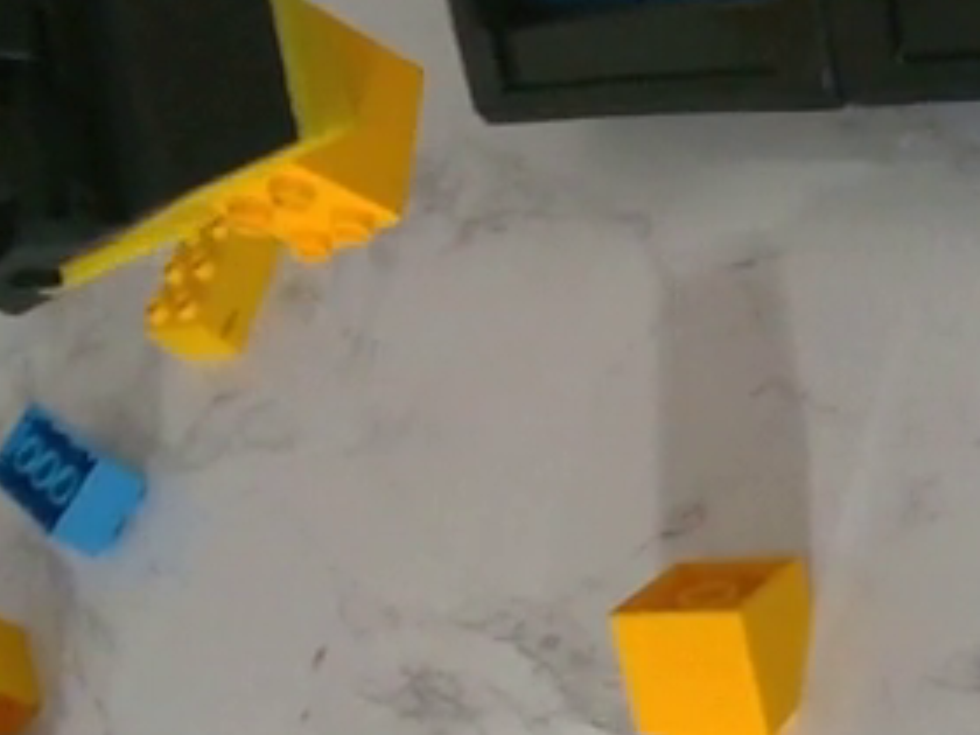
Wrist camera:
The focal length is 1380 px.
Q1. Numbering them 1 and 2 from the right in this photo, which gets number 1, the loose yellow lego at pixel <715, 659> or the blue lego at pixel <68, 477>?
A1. the loose yellow lego

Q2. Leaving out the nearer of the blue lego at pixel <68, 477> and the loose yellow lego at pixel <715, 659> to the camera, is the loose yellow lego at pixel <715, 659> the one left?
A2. no

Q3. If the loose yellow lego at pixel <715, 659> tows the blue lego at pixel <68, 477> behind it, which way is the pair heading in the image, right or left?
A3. right

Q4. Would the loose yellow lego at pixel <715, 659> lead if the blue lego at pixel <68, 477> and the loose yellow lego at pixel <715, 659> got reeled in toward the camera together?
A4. yes

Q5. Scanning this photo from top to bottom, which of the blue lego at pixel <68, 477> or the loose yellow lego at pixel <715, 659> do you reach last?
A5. the loose yellow lego

